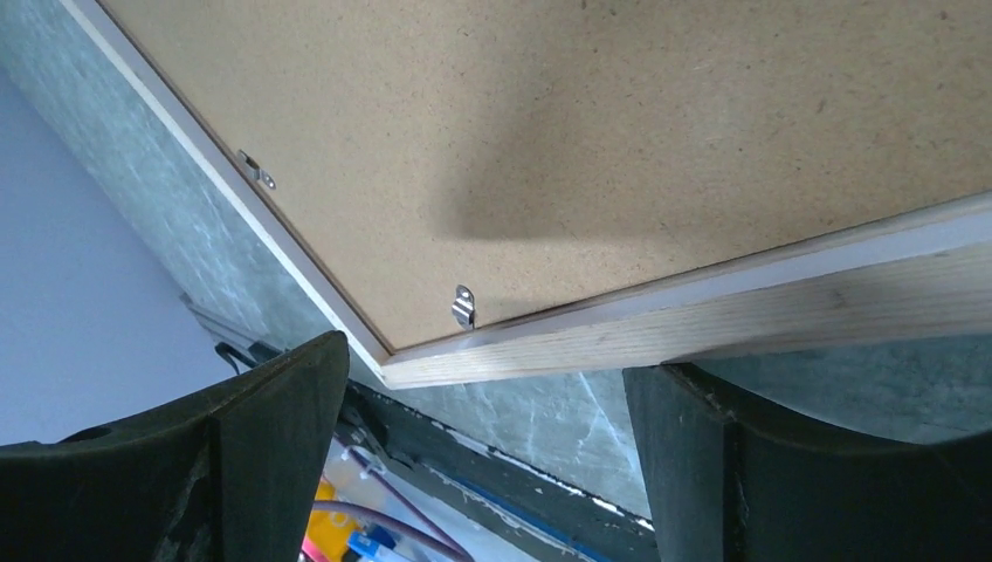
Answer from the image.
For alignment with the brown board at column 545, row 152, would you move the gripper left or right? right
